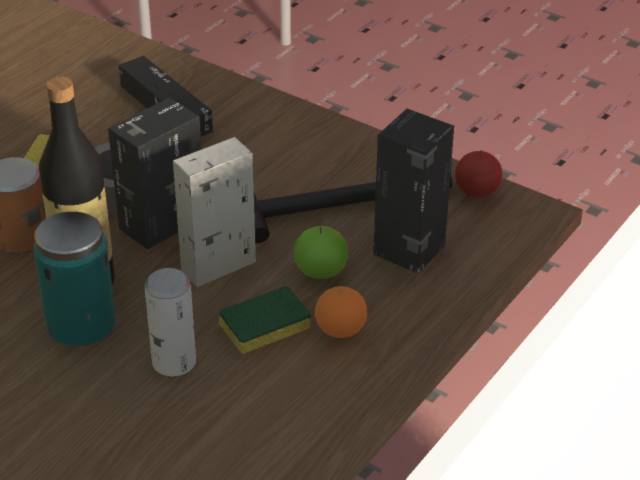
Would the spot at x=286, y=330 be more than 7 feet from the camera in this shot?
Nope

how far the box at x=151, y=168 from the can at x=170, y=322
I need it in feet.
Around 0.9 feet

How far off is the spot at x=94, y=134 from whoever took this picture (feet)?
Around 6.9 feet

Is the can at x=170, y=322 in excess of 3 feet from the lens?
Yep

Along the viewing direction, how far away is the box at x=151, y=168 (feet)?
Around 6.0 feet

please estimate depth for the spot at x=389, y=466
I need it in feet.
Around 8.9 feet

